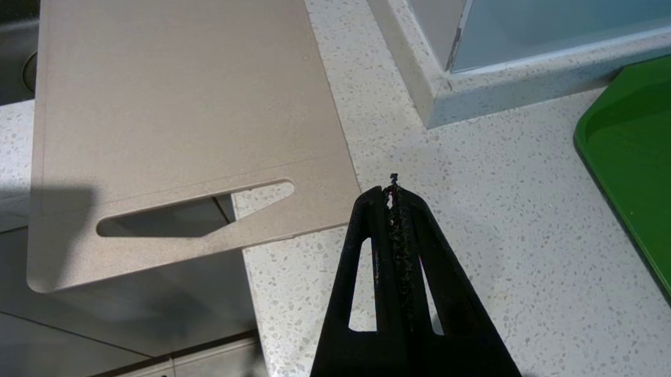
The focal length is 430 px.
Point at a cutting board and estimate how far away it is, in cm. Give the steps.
Location: (187, 114)
Endpoints: (35, 133), (342, 133)
Size in the image = 342 - 35 = 307 px
Actual size ~ 23.9 cm
Distance = focal length * actual size / size in the image = 430 * 23.9 / 307 = 33.5 cm
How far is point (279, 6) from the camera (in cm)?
37.8
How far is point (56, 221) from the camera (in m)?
0.310
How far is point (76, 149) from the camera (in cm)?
32.8
